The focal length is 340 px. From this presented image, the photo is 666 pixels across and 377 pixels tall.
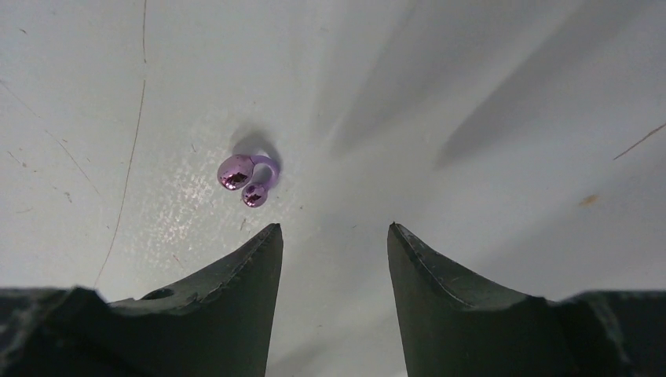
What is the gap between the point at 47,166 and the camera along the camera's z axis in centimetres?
18.5

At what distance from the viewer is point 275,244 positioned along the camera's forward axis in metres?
0.12

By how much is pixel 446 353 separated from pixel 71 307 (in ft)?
0.21

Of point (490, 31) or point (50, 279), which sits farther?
point (50, 279)

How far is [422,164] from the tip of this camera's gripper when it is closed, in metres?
0.05

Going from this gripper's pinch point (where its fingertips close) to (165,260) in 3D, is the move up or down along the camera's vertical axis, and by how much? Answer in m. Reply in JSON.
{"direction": "down", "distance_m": 0.030}

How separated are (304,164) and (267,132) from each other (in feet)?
0.08

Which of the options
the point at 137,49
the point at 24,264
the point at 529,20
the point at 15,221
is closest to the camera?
the point at 529,20

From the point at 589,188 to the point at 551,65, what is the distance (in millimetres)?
66

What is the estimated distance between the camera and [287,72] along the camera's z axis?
0.457 feet

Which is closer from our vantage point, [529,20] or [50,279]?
[529,20]

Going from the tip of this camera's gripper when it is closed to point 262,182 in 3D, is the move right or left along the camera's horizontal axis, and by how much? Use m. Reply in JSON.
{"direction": "left", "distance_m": 0.036}

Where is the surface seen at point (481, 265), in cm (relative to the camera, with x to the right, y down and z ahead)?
(8.4, 4.4, 19.4)

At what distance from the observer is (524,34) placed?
4.78 inches

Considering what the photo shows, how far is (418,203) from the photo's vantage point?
172mm

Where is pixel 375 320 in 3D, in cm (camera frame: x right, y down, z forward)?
(2.8, 9.2, 23.8)

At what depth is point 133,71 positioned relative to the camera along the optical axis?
14.6 cm

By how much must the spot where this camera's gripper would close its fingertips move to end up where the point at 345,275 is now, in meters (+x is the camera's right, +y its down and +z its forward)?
(0.007, 0.036, 0.062)

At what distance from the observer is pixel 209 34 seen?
134 millimetres

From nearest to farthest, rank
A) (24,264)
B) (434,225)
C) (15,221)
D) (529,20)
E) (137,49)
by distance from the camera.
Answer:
(529,20), (137,49), (434,225), (15,221), (24,264)

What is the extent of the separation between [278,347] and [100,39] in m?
0.24

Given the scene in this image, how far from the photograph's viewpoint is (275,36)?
5.17 inches

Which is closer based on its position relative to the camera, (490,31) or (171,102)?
(490,31)

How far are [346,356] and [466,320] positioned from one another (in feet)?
0.79

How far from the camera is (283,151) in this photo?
0.533 ft

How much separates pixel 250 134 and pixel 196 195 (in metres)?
0.05

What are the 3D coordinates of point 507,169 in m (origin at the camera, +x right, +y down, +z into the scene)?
(0.079, -0.010, 0.155)
